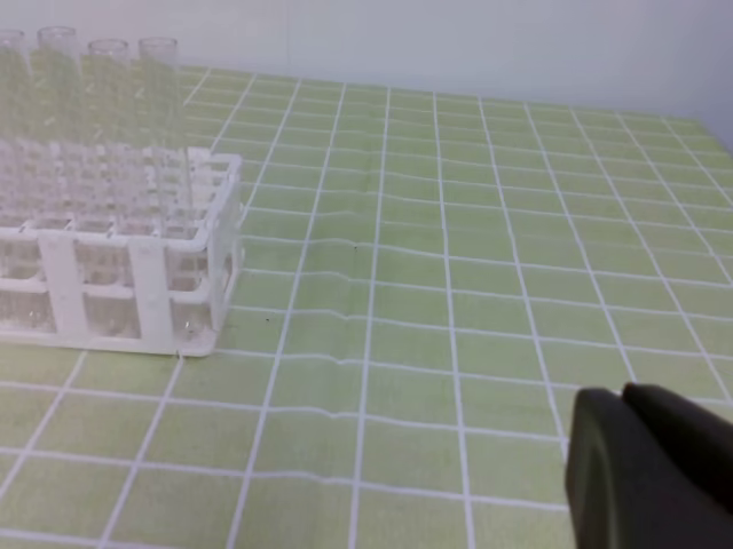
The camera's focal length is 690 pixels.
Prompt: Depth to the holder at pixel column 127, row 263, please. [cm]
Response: 39.0 cm

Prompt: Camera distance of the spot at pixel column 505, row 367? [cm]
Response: 43.8 cm

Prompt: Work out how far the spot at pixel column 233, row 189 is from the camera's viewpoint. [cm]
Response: 43.9 cm

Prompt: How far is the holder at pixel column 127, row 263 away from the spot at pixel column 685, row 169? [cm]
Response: 60.5 cm

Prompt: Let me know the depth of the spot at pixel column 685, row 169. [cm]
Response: 74.4 cm

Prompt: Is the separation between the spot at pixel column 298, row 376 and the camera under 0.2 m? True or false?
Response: false

